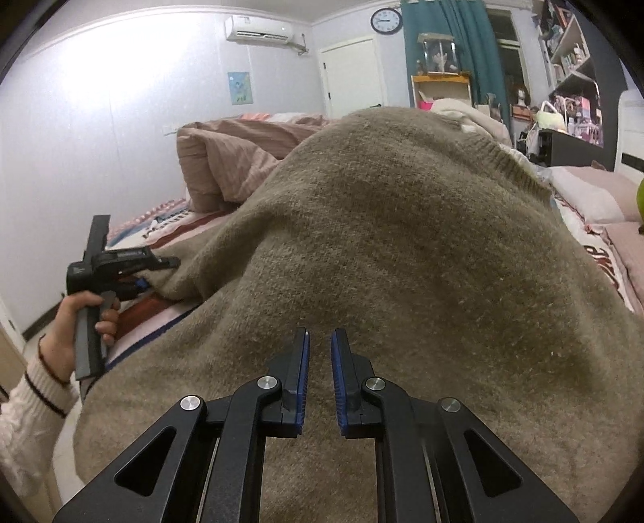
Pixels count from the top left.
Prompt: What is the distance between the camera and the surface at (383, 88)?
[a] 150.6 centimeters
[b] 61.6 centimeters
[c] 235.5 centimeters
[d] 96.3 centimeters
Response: c

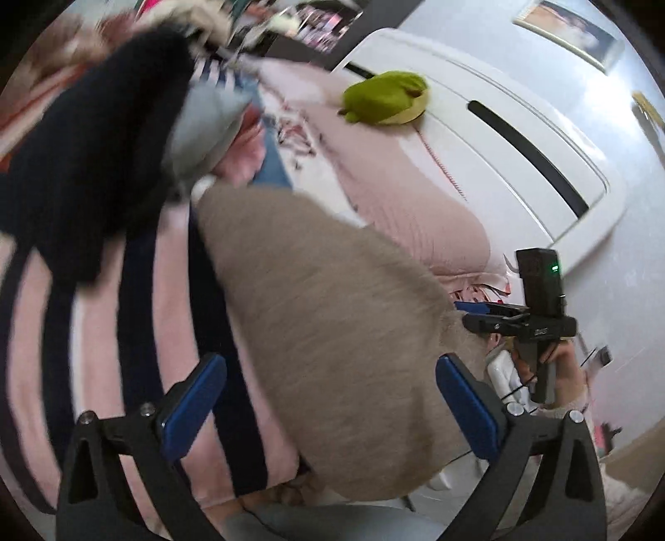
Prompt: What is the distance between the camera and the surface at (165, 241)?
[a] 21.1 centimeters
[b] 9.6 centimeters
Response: a

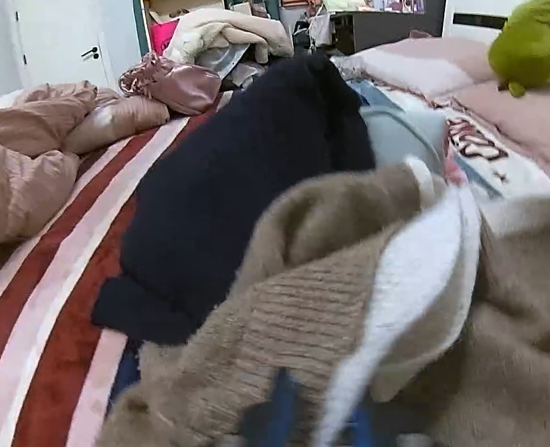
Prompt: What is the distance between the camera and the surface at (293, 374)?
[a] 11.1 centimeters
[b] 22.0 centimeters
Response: a

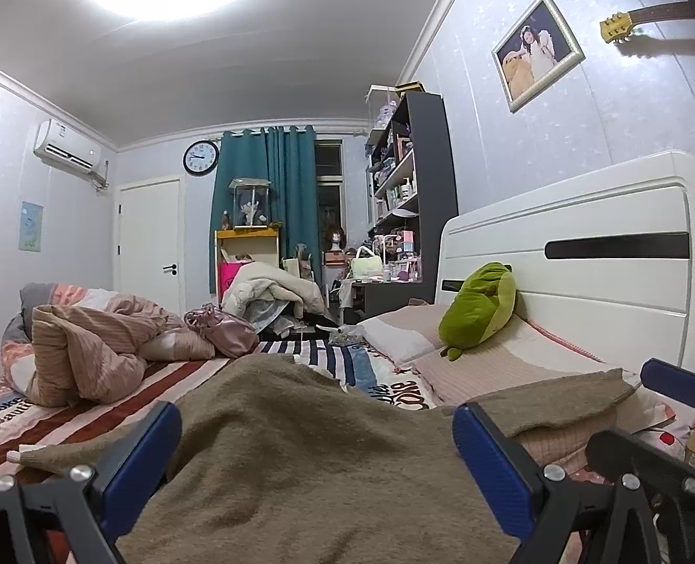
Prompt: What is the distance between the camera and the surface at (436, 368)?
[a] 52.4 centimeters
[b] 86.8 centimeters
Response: b

